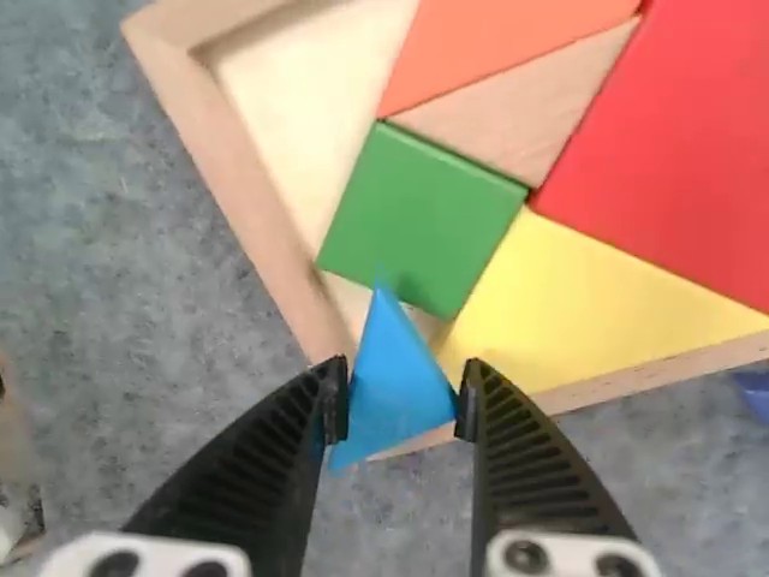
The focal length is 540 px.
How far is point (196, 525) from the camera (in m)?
0.078
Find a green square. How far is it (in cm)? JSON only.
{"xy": [423, 216], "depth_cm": 11.6}
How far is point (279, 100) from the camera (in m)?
0.113
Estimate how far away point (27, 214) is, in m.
0.130
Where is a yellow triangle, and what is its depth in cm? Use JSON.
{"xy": [565, 309], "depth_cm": 12.7}
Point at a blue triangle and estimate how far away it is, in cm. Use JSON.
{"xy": [401, 396], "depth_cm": 11.9}
